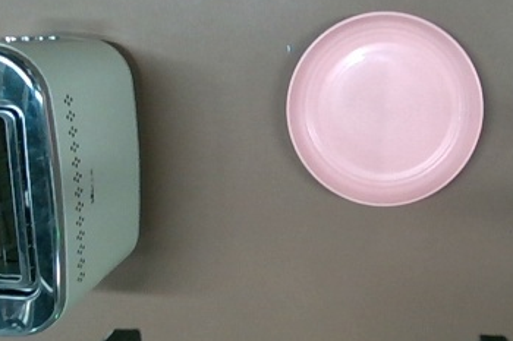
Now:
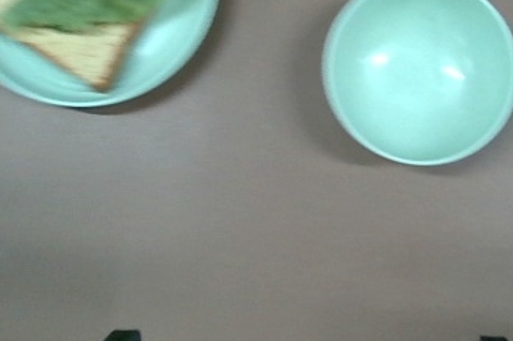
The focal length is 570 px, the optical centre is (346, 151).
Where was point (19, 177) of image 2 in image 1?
[318, 3]
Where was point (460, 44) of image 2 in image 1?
out of view
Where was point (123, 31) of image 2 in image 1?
out of view
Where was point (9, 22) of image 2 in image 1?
out of view
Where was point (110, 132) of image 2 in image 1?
out of view
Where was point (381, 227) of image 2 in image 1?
out of view
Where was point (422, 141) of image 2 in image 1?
out of view
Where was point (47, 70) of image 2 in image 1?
out of view
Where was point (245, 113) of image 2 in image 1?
out of view
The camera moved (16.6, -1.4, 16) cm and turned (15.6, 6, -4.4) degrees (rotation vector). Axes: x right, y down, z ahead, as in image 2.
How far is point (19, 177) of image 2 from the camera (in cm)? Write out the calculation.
Same point in image 1: (318, 3)
Lens distortion: small
Without the rotation = (318, 3) rotated by (-15.6, -6, 4.4) degrees = (265, 157)
Shift in x = 265 - 19 = 246 px
Pixels from centre = 265 - 346 = -81 px
Depth = (focal length · move right - pixels from centre · move ahead) / shift = (570 · 16.6 - (-81) · 16) / 246 = (9462 - (-1296)) / 246 = 10758 / 246 = 43.7 cm
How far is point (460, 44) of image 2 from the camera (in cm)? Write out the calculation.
Same point in image 1: out of view, so can't triangulate
Estimated depth ≈ 42.9 cm
